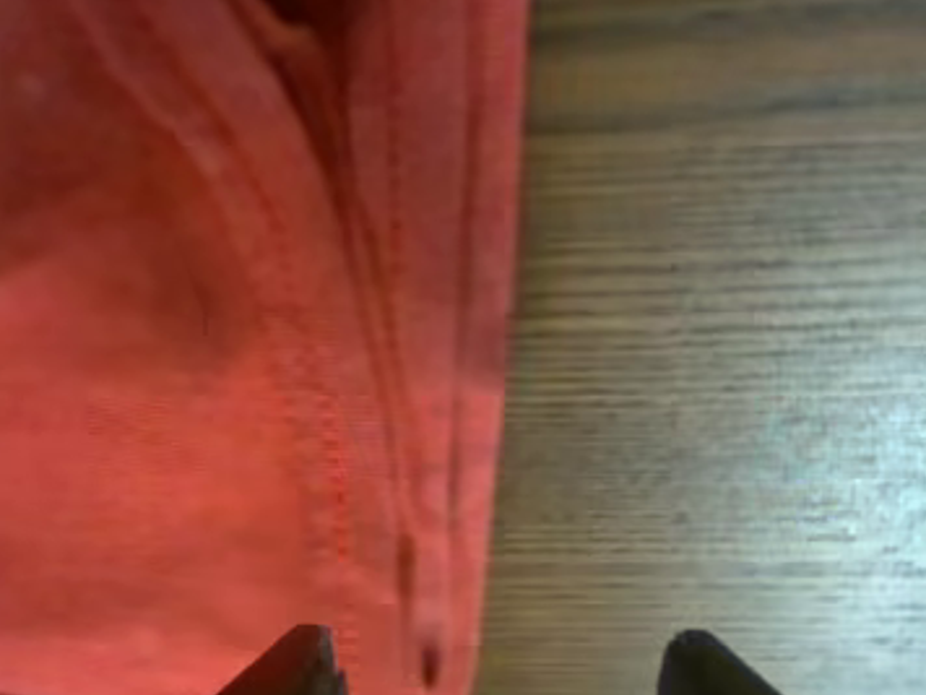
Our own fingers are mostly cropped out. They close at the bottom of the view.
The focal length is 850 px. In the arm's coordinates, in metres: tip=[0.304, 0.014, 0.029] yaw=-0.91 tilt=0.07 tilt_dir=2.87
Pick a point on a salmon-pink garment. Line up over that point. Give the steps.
Salmon-pink garment: pixel (97, 131)
Where the gripper would land: (513, 468)
Gap right in the image ≈ -0.056 m
Gap up in the image ≈ 0.051 m
Image right, in the arm's axes = (cos(yaw), sin(yaw)) = (cos(-0.91), sin(-0.91)) = (0.614, -0.790)
Image up, in the arm's axes = (-sin(yaw), cos(yaw)) = (0.790, 0.614)
Move = gap right · image right + gap up · image up = -0.056 · (0.614, -0.790) + 0.051 · (0.790, 0.614) = (0.006, 0.076) m
Target = tip + move = (0.304, 0.014) + (0.006, 0.076) = (0.310, 0.090) m
Distance to move = √(0.006² + 0.076²) = 0.076 m
Lined up to begin with (within 0.02 m)? 0.076 ≥ 0.02, so no
